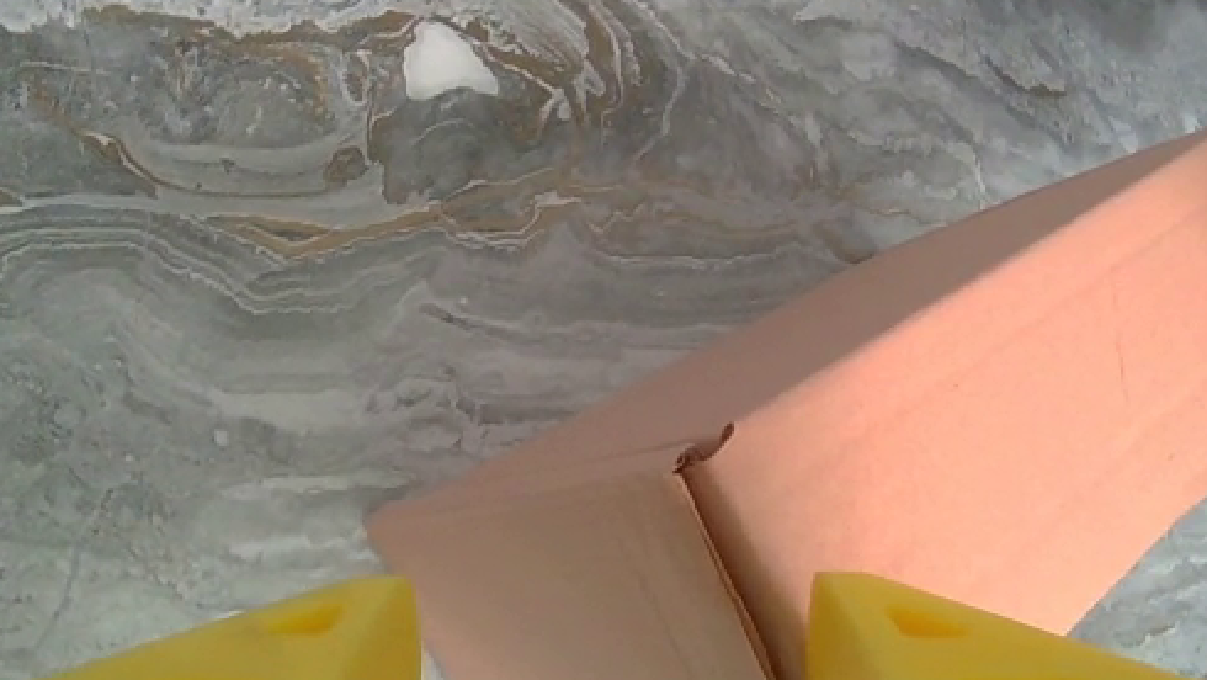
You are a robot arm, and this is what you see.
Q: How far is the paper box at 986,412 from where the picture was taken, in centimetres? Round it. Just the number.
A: 12
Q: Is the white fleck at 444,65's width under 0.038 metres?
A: Yes.
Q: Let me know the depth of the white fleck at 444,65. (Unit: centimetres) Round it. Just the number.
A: 21
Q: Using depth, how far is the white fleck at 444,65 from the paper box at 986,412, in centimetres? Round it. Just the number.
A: 14
